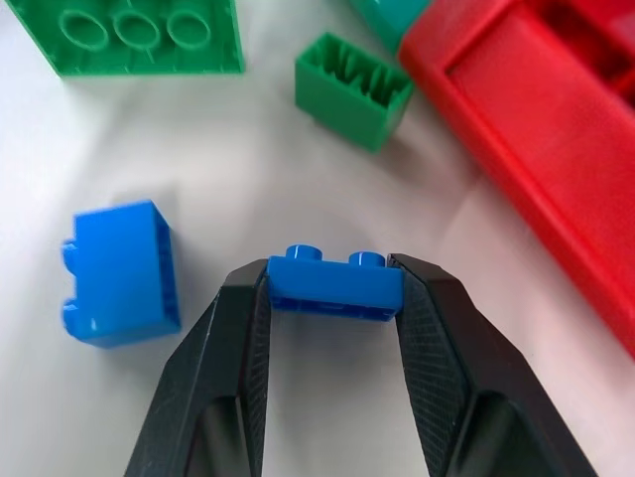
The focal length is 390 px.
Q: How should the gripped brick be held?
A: Firmly by its two ends, keeping it level.
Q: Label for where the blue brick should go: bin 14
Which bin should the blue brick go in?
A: The blue brick should go in bin 14.
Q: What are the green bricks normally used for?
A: They are toy bricks for snapping together to build things.
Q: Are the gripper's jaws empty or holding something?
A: Holding something
Q: How far is the spot at (304,72) beyond the spot at (476,132) as seen from the camera?
A: 0.020 m
